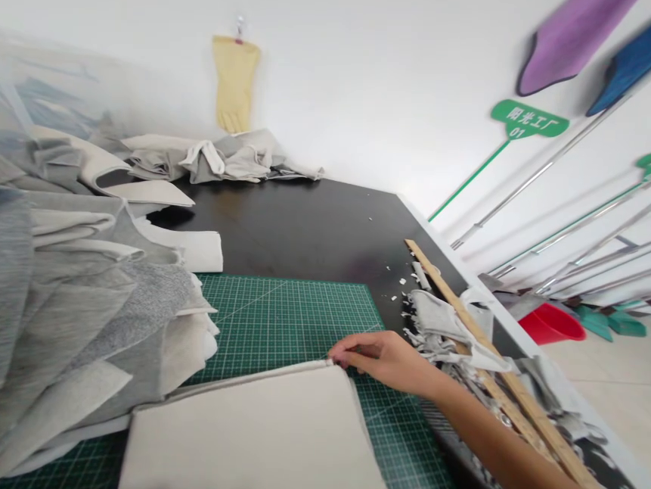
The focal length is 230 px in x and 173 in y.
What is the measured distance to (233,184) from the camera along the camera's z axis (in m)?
0.746

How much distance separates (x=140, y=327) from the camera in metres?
0.175

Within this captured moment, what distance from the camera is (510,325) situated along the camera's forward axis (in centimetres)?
49.9

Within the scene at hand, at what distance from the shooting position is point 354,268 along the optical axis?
1044 mm

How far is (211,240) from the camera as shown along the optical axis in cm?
42.4

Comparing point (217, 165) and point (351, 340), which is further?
point (217, 165)

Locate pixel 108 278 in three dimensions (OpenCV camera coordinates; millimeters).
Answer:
(-175, 36, 174)

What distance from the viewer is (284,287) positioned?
1.298 feet

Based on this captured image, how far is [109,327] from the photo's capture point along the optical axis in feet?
0.547

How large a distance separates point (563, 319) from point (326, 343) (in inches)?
78.84

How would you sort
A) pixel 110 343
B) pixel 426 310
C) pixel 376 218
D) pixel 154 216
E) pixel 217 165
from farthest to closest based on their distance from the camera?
pixel 376 218 > pixel 217 165 > pixel 154 216 > pixel 426 310 > pixel 110 343

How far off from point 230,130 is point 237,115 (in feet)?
0.212

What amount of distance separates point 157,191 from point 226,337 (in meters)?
0.457

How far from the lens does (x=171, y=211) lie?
1.740 ft

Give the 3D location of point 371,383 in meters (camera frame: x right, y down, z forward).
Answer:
(0.059, 0.239, 0.293)

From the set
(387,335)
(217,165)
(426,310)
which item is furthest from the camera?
(217,165)

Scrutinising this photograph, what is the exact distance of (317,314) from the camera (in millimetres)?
365

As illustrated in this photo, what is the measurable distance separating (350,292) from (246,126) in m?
0.827

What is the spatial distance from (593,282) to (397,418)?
2.552m

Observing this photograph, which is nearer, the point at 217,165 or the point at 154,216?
the point at 154,216

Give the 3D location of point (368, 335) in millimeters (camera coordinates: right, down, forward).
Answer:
(52, 148, 280)

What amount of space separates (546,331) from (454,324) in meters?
1.713
